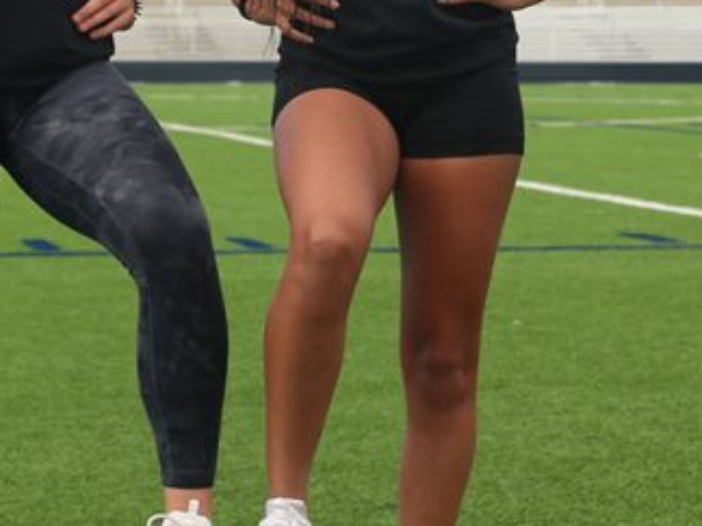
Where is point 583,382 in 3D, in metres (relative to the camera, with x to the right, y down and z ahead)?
(0.71, 0.36, 7.07)

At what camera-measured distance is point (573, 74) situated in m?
36.6

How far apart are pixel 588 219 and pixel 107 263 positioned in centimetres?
319

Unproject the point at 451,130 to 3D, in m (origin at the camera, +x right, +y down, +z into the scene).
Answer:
(0.17, -0.23, 3.89)

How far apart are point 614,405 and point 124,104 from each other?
3.21m

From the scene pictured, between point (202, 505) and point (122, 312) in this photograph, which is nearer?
point (202, 505)

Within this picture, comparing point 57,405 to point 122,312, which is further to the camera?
point 122,312

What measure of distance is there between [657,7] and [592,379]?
128 feet

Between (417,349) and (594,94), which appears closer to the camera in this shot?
(417,349)

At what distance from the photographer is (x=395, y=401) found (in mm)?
6736

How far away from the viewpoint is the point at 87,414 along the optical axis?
6.43 metres

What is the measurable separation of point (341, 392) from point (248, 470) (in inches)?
44.7

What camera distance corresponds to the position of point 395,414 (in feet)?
21.3

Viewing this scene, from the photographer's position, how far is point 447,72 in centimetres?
387

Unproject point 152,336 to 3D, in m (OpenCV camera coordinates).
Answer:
(-0.31, 0.12, 3.60)

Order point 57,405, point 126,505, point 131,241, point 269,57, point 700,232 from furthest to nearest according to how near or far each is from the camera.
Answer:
point 269,57, point 700,232, point 57,405, point 126,505, point 131,241

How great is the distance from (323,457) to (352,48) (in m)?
2.20

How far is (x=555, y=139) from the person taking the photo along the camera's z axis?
18964 mm

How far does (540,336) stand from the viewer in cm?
800

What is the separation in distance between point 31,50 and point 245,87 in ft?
90.5

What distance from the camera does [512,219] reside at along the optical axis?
12.1m

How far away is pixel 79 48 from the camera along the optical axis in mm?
3776

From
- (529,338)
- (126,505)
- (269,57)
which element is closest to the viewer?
(126,505)
